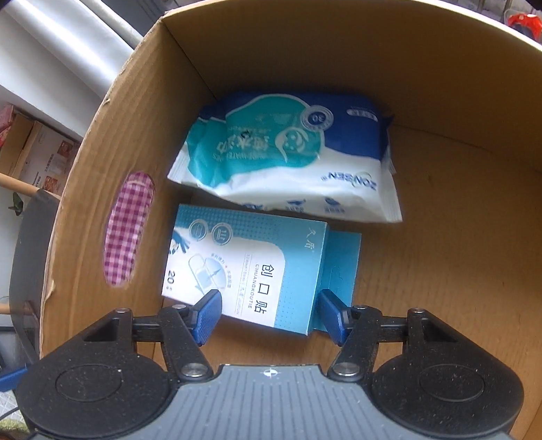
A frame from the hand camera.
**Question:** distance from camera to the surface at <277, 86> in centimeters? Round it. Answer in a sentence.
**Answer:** That's 15 centimetres.

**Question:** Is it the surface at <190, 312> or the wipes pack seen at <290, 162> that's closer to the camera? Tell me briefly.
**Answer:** The surface at <190, 312>.

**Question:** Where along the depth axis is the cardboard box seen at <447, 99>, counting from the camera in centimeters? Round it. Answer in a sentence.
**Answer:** I'd say 11 centimetres.

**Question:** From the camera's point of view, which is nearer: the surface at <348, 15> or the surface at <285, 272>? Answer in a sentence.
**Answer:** The surface at <348, 15> is nearer.

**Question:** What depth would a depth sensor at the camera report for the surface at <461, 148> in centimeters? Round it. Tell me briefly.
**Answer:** Roughly 14 centimetres from the viewpoint.

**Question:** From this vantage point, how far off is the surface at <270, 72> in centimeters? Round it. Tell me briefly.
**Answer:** About 14 centimetres from the camera.

